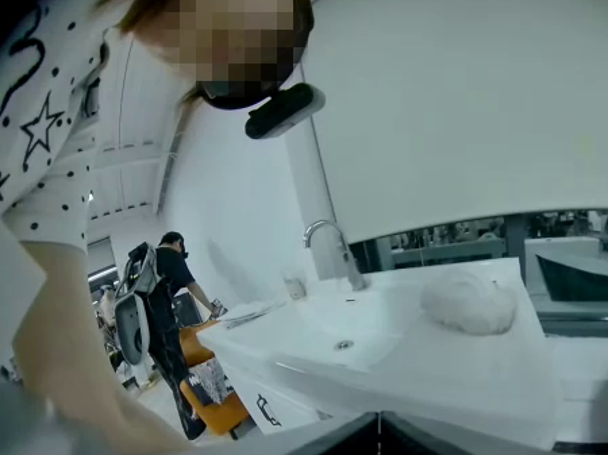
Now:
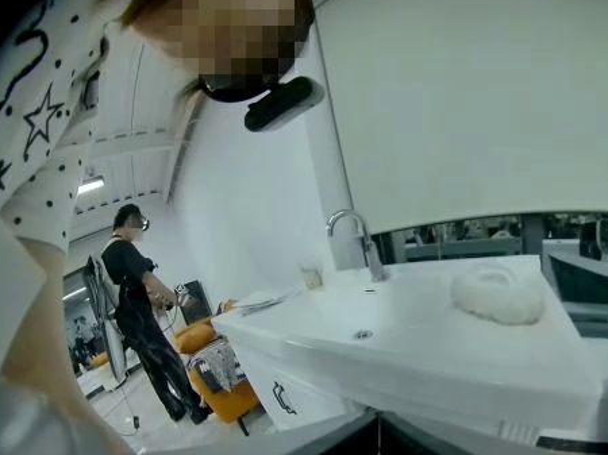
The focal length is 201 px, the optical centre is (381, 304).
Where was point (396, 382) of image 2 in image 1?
[354, 399]
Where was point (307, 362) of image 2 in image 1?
[278, 377]
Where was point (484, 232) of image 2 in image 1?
[473, 234]
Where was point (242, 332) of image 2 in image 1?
[222, 347]
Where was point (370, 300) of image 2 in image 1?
[351, 310]
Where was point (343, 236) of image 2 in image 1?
[324, 246]
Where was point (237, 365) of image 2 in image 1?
[225, 377]
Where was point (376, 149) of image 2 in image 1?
[355, 157]
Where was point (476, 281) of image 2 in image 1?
[446, 290]
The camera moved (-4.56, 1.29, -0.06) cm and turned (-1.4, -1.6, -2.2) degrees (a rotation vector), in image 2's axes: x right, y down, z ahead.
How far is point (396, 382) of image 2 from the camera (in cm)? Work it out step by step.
In image 1: (354, 399)
Lens distortion: small
Without the rotation = (354, 399) rotated by (1.4, 1.6, 2.2) degrees = (356, 392)
Parallax in x = 356 - 396 = -40 px
Pixels from centre = 356 - 381 = -25 px
Depth = (focal length * move right - pixels from centre * move ahead) / parallax = (201 * (-4.56) - (-25) * (-0.06)) / (-40) = (-916.56 - 1.5) / (-40) = -918.06 / (-40) = 23.0 cm
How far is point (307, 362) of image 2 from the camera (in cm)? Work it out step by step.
In image 1: (278, 377)
Lens distortion: too large to triangulate
Depth by eye: about 31.1 cm
